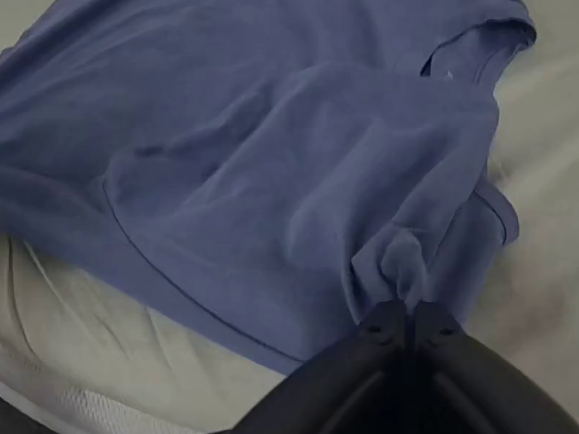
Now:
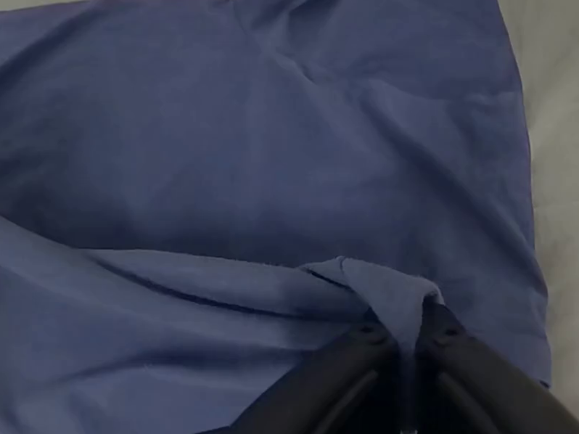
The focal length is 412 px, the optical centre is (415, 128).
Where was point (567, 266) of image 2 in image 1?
[537, 3]
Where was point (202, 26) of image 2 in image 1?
out of view
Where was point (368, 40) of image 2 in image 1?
out of view
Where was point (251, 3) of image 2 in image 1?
out of view
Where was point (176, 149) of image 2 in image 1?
out of view
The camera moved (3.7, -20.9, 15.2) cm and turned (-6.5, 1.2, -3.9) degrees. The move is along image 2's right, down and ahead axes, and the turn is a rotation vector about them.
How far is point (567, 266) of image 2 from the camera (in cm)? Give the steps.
In image 1: (537, 3)
Lens distortion: too large to triangulate
Depth by eye ≈ 18.3 cm
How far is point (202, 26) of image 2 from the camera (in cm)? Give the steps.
In image 1: out of view, so can't triangulate
Depth by eye ≈ 26.2 cm
